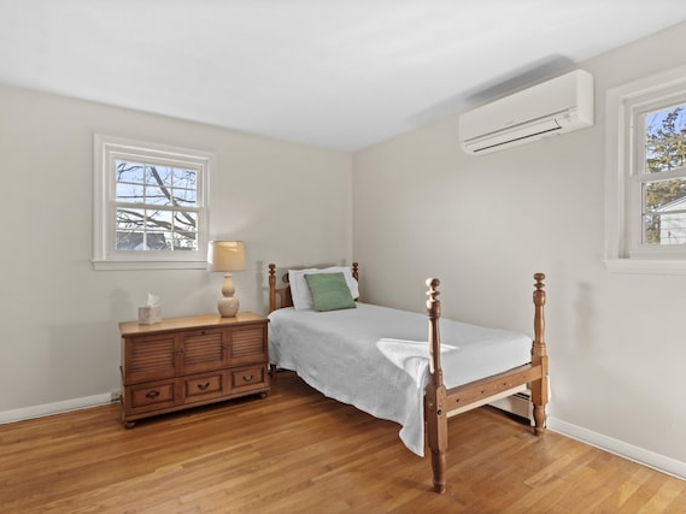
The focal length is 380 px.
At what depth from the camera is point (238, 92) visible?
2950mm

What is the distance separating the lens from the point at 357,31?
218cm

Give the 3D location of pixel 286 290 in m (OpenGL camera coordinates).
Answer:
(-0.60, -0.36, -4.06)

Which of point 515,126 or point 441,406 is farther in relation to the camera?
point 515,126

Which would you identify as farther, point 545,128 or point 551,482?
point 545,128

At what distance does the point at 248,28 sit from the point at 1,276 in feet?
8.15

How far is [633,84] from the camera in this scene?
2.30 metres

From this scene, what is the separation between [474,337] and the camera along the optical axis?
256 centimetres

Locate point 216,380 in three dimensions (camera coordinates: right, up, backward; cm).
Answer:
(-100, -98, -302)

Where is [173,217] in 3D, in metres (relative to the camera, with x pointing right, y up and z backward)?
(-1.58, 0.37, -3.53)

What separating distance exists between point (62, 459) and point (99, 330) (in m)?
1.09

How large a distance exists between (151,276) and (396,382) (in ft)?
7.63

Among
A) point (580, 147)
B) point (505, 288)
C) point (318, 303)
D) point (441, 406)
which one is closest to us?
point (441, 406)

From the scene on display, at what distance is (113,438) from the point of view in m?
2.53

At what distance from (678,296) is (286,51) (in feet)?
8.77

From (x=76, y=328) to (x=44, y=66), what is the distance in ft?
6.22

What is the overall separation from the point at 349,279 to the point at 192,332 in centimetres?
180

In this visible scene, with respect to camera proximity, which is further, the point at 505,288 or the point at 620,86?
the point at 505,288

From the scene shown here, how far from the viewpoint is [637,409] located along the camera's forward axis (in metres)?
2.30

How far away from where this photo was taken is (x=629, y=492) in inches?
77.9

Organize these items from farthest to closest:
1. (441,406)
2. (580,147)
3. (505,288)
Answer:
(505,288) → (580,147) → (441,406)

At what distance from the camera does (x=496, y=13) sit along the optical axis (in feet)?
6.62

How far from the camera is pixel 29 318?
9.33 feet
